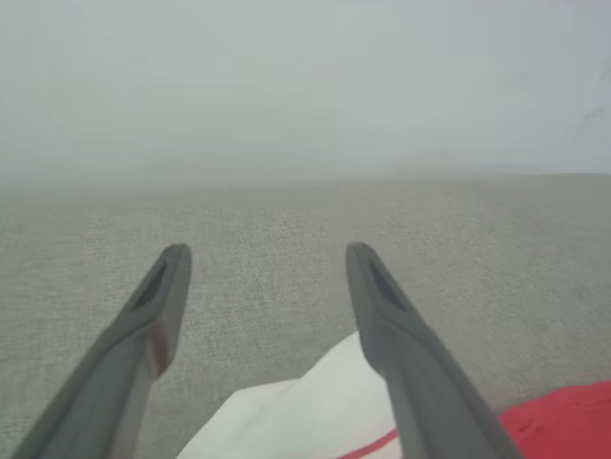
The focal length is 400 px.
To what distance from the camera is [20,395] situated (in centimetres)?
18.9

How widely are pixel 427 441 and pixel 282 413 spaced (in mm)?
150

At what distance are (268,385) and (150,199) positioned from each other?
7.84 inches

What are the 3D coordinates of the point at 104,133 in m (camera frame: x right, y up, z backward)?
(-0.224, 0.108, -0.425)

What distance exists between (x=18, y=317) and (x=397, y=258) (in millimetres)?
267

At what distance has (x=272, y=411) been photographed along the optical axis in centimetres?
20.1

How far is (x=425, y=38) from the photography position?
0.487 metres

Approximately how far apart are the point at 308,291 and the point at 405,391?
0.206 m

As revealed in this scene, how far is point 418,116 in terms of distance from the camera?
0.564m

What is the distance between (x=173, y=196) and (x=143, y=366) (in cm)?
29.3

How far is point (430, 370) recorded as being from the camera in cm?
7.3

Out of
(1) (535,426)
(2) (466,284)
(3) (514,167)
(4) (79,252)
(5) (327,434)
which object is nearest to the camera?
(5) (327,434)

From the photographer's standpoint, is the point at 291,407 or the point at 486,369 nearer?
the point at 291,407

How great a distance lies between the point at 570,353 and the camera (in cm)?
28.4

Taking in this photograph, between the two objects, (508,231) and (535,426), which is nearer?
(535,426)

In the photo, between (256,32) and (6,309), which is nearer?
(6,309)

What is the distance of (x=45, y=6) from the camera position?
0.332 metres

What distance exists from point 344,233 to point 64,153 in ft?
1.070

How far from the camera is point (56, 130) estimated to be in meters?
0.406

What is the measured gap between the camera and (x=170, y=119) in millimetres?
441

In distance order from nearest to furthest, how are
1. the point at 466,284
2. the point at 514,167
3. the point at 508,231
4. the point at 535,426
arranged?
the point at 535,426
the point at 466,284
the point at 508,231
the point at 514,167

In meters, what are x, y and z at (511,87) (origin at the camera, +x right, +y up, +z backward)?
(0.299, 0.208, -0.586)

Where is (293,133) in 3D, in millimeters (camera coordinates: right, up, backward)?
(-17, 126, -510)
